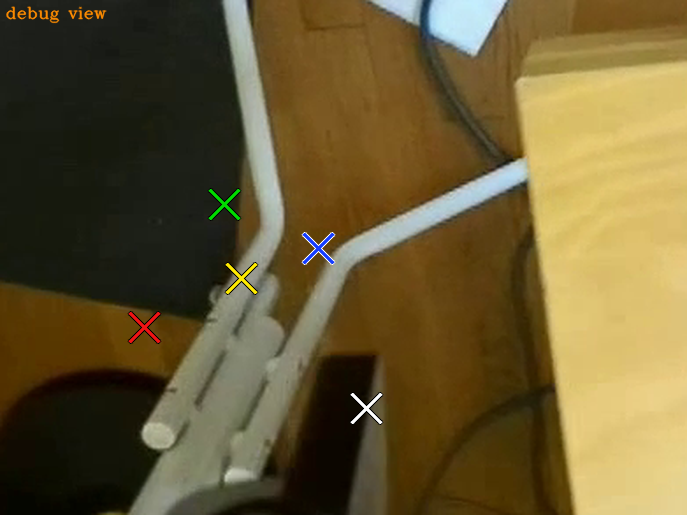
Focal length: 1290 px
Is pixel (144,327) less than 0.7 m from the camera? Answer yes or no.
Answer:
No
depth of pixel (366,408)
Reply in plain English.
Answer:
The camera is 0.14 m from pixel (366,408).
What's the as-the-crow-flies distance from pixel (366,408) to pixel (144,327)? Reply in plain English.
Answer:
Somewhere around 1.35 m.
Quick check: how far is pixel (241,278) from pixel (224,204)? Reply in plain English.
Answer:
0.40 m or so.
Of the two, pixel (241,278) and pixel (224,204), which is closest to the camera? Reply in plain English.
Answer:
Pixel (241,278).
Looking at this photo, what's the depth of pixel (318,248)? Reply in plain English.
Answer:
I'd say 1.40 m.
